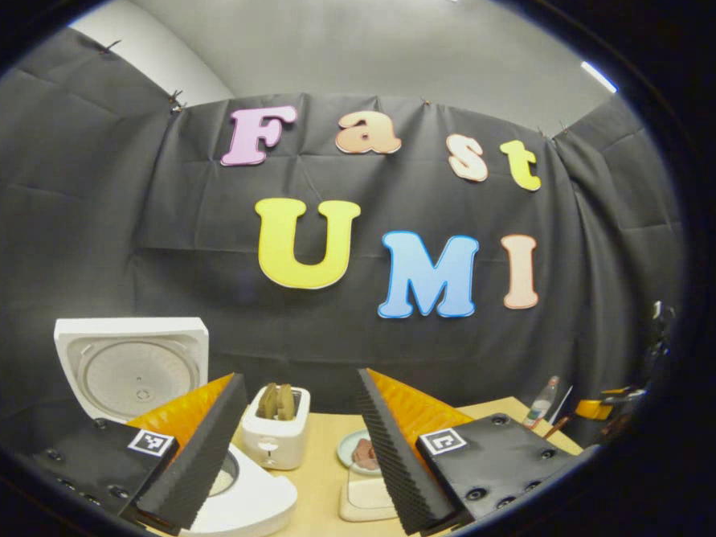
range to the spot at x=243, y=346 = 76.5 centimeters
Distance (the spot at x=243, y=346, the spot at x=128, y=383) = 52.5 centimeters
estimated depth of the spot at x=319, y=248 = 83.2 centimeters
farther target (the spot at x=128, y=383, the spot at x=356, y=225) = The spot at x=356, y=225
the spot at x=231, y=281 depth value = 77.7 centimeters
